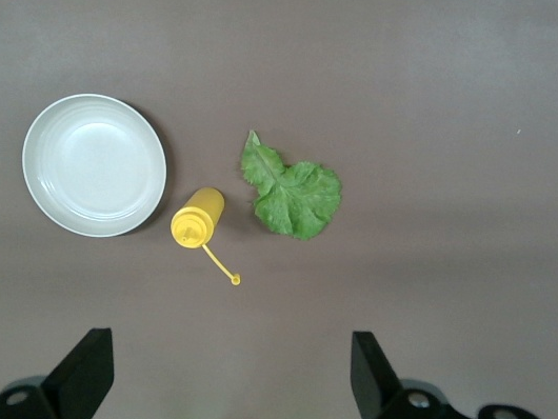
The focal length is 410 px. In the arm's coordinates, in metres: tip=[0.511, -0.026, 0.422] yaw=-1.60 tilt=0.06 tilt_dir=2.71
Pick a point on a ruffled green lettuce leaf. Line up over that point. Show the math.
Ruffled green lettuce leaf: at (293, 194)
Spot straight below the gripper: (258, 185)
Gap right in the picture ~ 0.048 m
Gap up in the picture ~ -0.013 m
Picture right, in the arm's axes = (cos(yaw), sin(yaw)) = (cos(-1.60), sin(-1.60)) = (-0.029, -1.000)
Picture up, in the arm's axes = (-sin(yaw), cos(yaw)) = (1.000, -0.029)
Move = gap right * picture right + gap up * picture up = 0.048 * (-0.029, -1.000) + (-0.013) * (1.000, -0.029) = (-0.014, -0.048) m
Goal = tip + move = (0.511, -0.026) + (-0.014, -0.048) = (0.497, -0.074) m
Distance to move = sqrt((-0.014)**2 + (-0.048)**2) = 0.050 m
Lined up to begin with (within 0.02 m)? 0.050 >= 0.02, so no
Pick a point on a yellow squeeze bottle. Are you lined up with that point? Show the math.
Yellow squeeze bottle: at (196, 220)
Spot straight below the gripper: (258, 185)
Gap right in the picture ~ -0.065 m
Gap up in the picture ~ -0.017 m
Picture right, in the arm's axes = (cos(yaw), sin(yaw)) = (cos(-1.60), sin(-1.60)) = (-0.029, -1.000)
Picture up, in the arm's axes = (-sin(yaw), cos(yaw)) = (1.000, -0.029)
Move = gap right * picture right + gap up * picture up = -0.065 * (-0.029, -1.000) + (-0.017) * (1.000, -0.029) = (-0.015, 0.065) m
Goal = tip + move = (0.511, -0.026) + (-0.015, 0.065) = (0.496, 0.039) m
Distance to move = sqrt((-0.015)**2 + 0.065**2) = 0.067 m
Lined up (within 0.02 m)? 0.067 >= 0.02, so no
